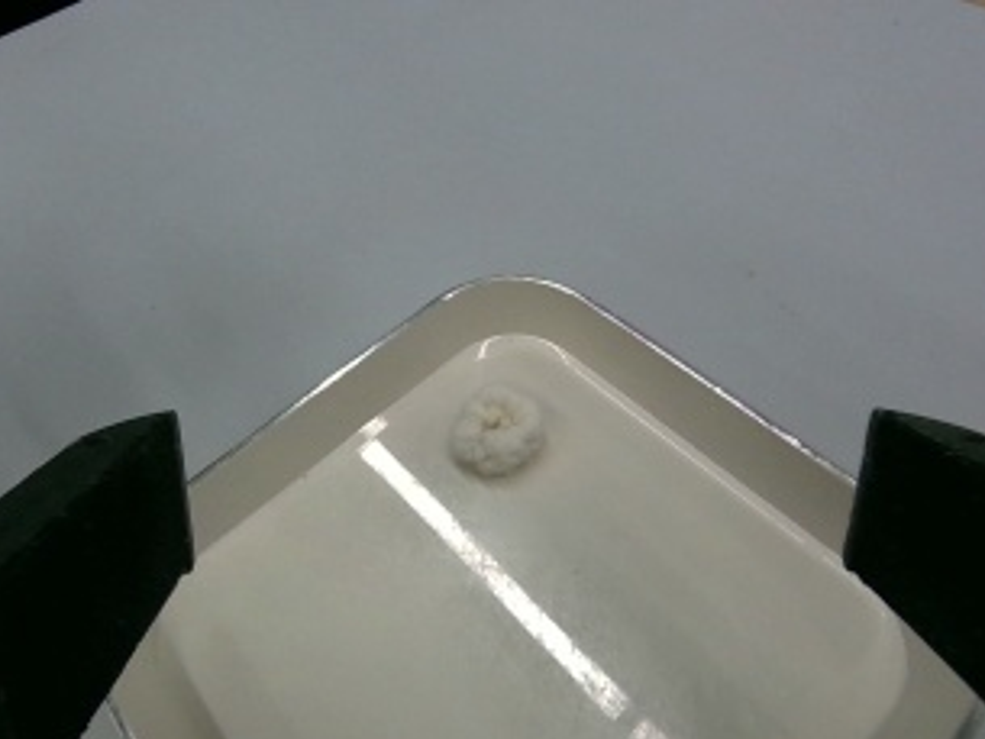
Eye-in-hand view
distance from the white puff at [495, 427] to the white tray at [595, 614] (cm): 5.2
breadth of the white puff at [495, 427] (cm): 2.1
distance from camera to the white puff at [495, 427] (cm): 18.2
